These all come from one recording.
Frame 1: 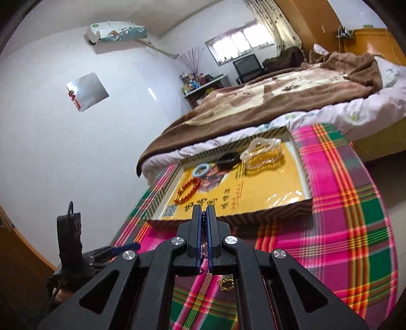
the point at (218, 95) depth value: 1.61 m
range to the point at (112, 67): 1.37 m
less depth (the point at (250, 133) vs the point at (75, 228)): the point at (75, 228)
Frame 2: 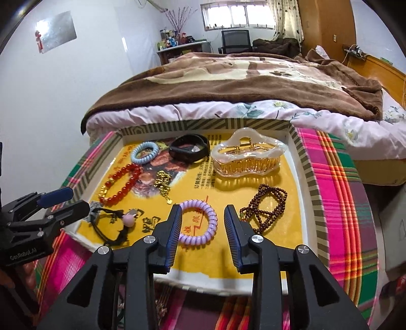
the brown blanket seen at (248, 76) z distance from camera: 0.65 m
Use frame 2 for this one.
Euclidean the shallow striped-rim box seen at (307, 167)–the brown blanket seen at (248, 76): 0.69 m
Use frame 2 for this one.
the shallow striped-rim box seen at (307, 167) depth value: 0.15 m
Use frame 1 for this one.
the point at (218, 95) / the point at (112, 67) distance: 1.37 m
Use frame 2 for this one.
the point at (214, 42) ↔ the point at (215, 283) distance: 2.74 m
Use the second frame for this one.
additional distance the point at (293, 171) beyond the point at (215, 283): 0.07 m
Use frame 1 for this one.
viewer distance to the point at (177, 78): 2.39 m
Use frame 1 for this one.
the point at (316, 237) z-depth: 0.14 m
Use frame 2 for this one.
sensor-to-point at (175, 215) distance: 0.10 m
